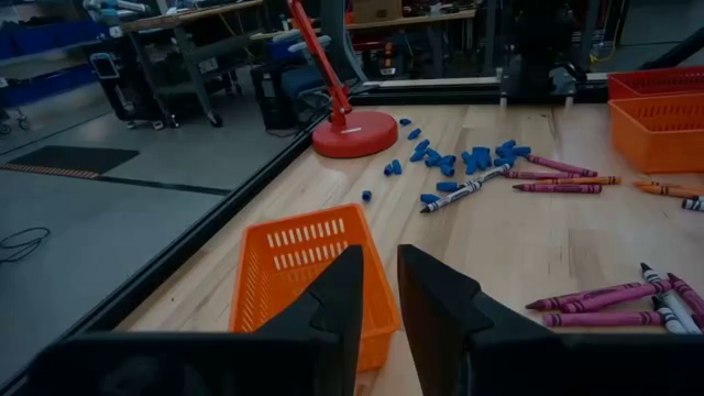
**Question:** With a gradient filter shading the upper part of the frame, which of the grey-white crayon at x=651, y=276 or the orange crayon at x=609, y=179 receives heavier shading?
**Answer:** the orange crayon

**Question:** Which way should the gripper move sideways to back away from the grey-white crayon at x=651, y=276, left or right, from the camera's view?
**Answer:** left

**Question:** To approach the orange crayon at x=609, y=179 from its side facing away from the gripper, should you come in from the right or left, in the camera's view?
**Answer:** right

